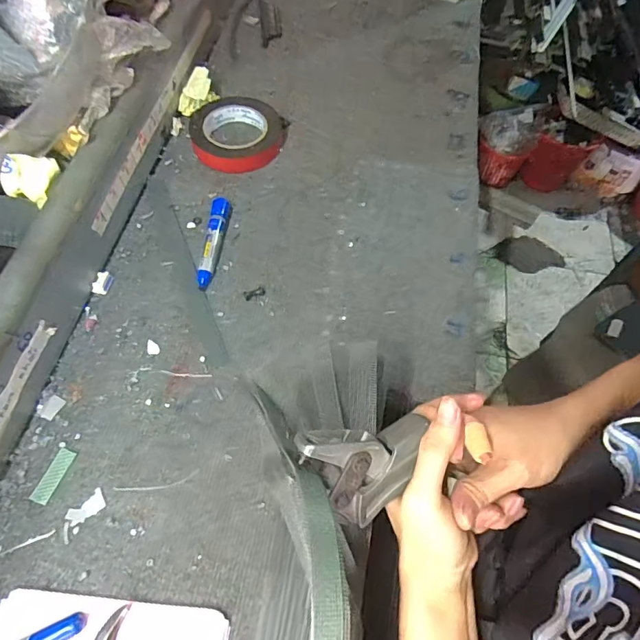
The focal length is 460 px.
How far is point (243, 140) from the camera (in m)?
0.596
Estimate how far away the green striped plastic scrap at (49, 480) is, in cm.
40.2
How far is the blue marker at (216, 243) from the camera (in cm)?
52.4
